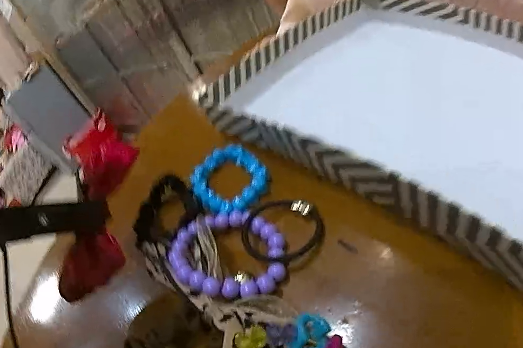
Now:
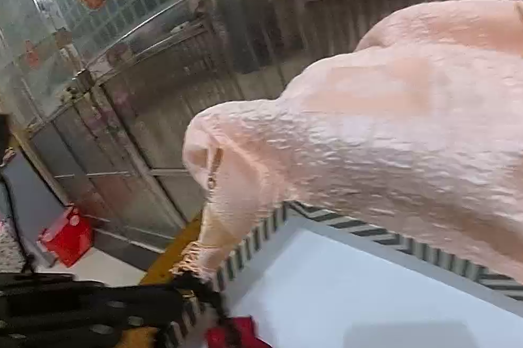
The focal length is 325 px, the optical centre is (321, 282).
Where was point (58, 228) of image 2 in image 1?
[83, 135]
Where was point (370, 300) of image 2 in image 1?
[435, 49]
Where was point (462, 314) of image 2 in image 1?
[512, 64]
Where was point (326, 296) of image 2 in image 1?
[396, 47]
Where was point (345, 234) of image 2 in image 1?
[409, 16]
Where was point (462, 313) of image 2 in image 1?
[511, 63]
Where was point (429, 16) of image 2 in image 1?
out of view
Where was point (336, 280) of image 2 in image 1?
[403, 41]
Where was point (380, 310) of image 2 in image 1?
[443, 54]
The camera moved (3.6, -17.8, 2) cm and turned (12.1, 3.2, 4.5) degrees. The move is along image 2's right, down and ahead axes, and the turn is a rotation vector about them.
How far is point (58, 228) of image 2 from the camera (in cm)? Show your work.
Match in image 1: (83, 135)
Lens distortion: too large to triangulate
Depth ≈ 183.7 cm
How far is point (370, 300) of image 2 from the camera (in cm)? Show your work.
Match in image 1: (435, 49)
Lens distortion: too large to triangulate
Depth ≈ 24.8 cm
